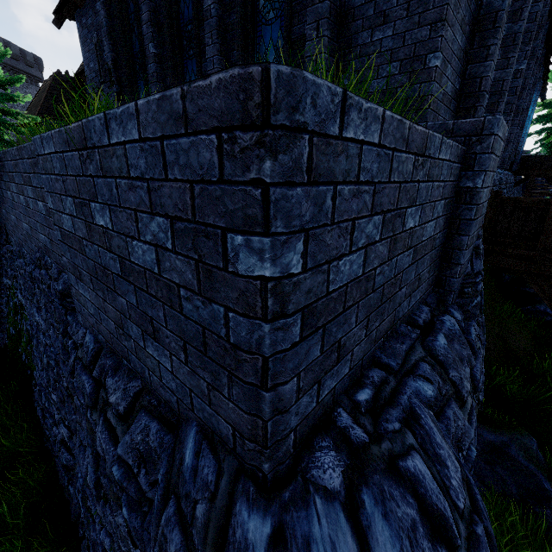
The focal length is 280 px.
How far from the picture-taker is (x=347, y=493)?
4.95ft

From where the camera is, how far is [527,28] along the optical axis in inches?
339

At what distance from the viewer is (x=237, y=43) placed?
618 centimetres

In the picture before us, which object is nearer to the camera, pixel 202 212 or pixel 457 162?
pixel 202 212

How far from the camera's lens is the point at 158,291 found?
1780mm

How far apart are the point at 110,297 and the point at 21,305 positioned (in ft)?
25.2

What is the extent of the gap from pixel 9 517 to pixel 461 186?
8541 mm

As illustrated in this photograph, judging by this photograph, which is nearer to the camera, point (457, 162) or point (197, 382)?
point (197, 382)

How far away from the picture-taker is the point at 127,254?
197 cm

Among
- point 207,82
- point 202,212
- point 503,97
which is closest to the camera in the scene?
point 207,82

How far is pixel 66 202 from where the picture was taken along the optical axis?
268 cm

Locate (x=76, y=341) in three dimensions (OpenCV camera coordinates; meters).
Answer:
(-2.65, 0.86, 3.66)

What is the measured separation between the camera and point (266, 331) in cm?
121

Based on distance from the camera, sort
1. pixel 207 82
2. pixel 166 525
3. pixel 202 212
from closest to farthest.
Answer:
1. pixel 207 82
2. pixel 202 212
3. pixel 166 525

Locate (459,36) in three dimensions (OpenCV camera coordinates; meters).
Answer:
(3.09, -4.04, 4.66)

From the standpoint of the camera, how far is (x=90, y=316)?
324 cm

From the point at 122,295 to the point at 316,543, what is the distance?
2071 mm

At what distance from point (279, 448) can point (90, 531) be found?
13.9 feet

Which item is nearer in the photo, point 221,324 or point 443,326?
point 221,324

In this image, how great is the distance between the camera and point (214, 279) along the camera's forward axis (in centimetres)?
132

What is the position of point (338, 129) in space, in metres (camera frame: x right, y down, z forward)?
(0.27, -0.63, 1.19)

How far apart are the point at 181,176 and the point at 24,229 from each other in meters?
6.46

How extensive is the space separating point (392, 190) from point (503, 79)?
8.64 metres
